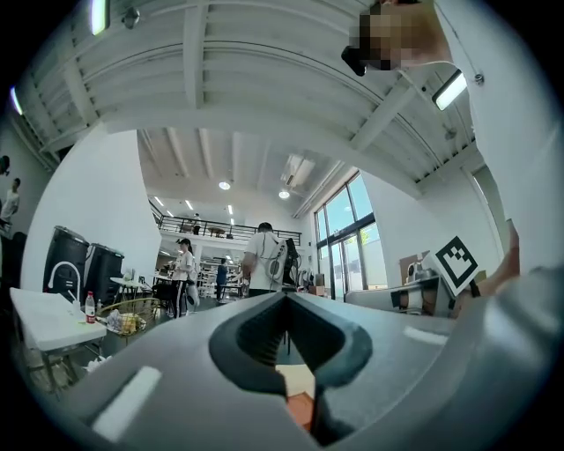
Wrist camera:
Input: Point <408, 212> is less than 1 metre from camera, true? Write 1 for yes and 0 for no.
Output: 0
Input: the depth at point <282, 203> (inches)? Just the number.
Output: 290.1
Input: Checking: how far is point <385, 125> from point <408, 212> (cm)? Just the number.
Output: 211.5
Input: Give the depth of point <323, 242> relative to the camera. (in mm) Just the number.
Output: 5749
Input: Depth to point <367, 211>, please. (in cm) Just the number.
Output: 375.8
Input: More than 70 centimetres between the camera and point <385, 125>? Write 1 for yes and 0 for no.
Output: 1
